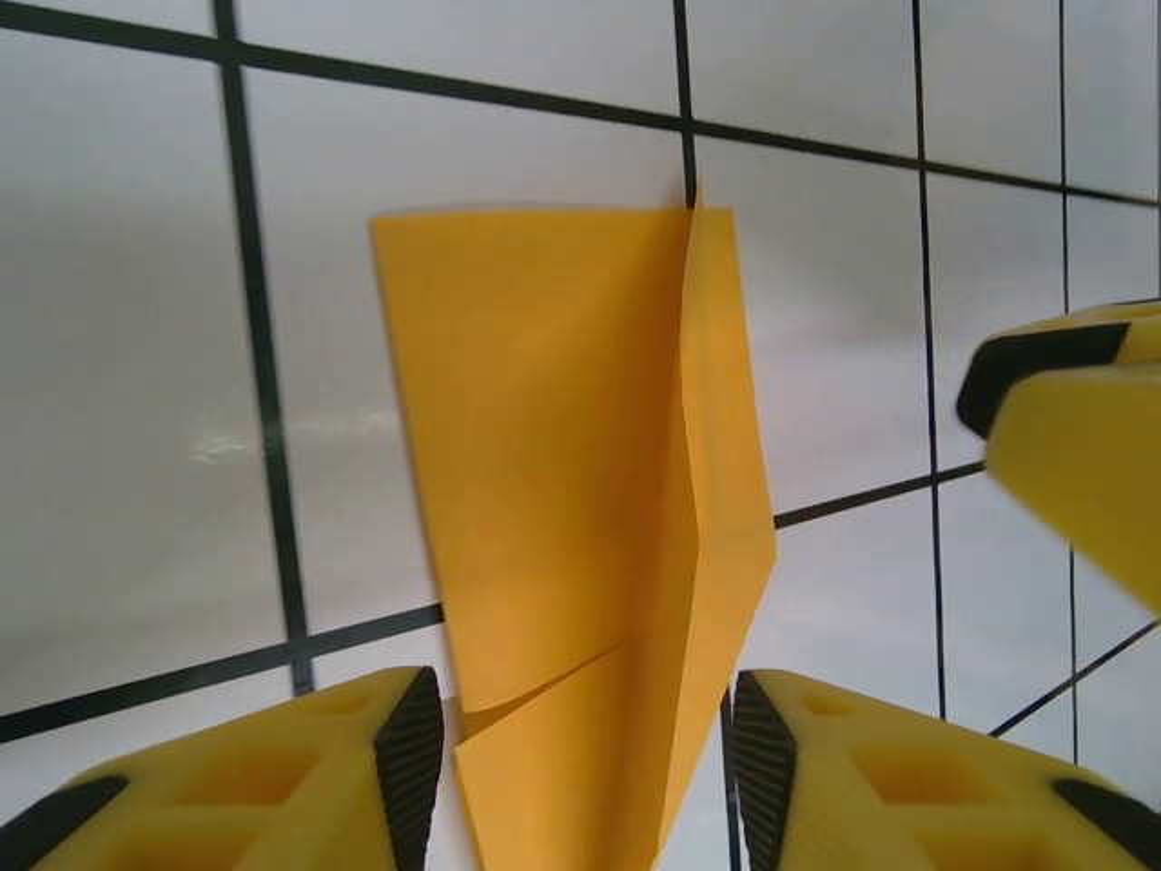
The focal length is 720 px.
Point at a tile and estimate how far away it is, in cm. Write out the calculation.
Position in the image: (828, 227)
Edge pixels: (804, 154), (877, 485)
Apparent span = sqrt((877 - 804)**2 + (485 - 154)**2) = 339 px
Actual span ~ 9.8 cm
Depth = focal length * actual span / apparent span = 720 * 9.8 / 339 = 20.8 cm
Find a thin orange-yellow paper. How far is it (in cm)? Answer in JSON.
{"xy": [570, 349], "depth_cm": 15.3}
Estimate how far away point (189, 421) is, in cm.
11.4
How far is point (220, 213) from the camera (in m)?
0.115
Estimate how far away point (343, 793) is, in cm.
6.3
